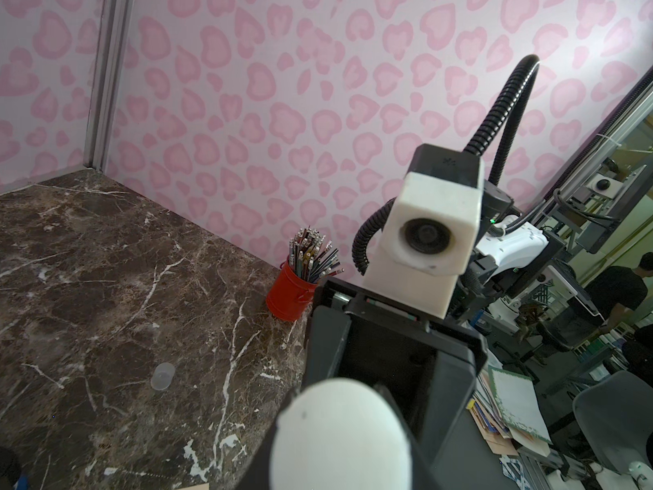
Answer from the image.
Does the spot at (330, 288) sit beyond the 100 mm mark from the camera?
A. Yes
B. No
A
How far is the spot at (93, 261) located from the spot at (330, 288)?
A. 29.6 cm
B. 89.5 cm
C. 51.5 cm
C
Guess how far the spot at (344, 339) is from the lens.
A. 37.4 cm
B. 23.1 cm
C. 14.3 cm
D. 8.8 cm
C
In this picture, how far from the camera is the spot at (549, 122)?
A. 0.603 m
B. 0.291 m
A
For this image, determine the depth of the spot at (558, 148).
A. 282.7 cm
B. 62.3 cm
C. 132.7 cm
B
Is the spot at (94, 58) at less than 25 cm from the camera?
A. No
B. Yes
A
